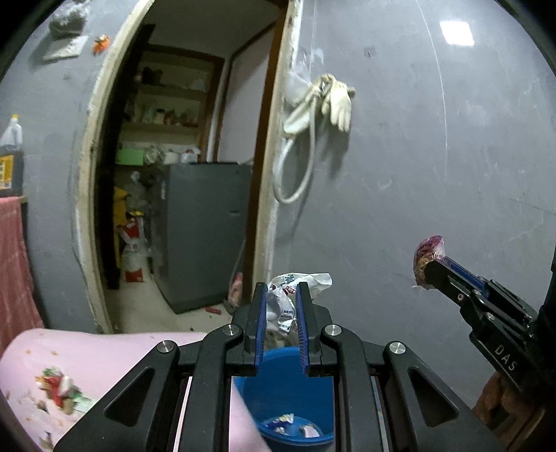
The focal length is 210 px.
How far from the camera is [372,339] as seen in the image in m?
0.647

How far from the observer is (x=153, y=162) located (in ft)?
4.741

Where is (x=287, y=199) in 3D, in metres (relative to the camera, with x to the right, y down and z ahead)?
(0.030, -0.133, 0.812)

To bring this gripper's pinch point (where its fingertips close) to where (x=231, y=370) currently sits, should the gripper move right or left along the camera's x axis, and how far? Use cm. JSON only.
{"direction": "left", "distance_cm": 1.8}

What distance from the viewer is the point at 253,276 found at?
3.154 ft

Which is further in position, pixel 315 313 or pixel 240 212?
pixel 240 212

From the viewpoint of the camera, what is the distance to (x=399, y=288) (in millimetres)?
579

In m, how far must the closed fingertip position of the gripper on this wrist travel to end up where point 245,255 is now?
0.894

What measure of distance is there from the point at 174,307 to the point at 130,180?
996 millimetres

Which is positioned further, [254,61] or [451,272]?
[254,61]

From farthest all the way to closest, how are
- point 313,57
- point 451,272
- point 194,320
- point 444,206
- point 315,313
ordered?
1. point 194,320
2. point 313,57
3. point 444,206
4. point 451,272
5. point 315,313

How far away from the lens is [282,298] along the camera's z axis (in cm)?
13.3

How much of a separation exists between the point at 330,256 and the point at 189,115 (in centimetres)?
180.6

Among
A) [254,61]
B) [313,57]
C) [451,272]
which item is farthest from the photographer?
[254,61]

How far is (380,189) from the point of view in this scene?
62.1cm

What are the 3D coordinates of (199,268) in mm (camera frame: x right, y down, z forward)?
(-447, 192, 1121)

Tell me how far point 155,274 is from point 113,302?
39.2 centimetres

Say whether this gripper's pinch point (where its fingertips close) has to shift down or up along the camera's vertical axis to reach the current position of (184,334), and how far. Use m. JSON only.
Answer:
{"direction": "down", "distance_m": 0.148}

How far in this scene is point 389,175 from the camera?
0.593m

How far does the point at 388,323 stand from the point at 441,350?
0.720 ft

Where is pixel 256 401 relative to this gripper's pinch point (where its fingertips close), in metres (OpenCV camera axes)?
(-0.058, 0.384, 0.283)

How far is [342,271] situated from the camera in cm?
75.4

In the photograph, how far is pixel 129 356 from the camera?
23.3 centimetres

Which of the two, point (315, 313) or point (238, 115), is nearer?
point (315, 313)

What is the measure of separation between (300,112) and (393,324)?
81.1 cm

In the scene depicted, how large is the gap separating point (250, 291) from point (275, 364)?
22.70 inches

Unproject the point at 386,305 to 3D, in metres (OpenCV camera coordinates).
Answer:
(0.354, 0.236, 0.612)
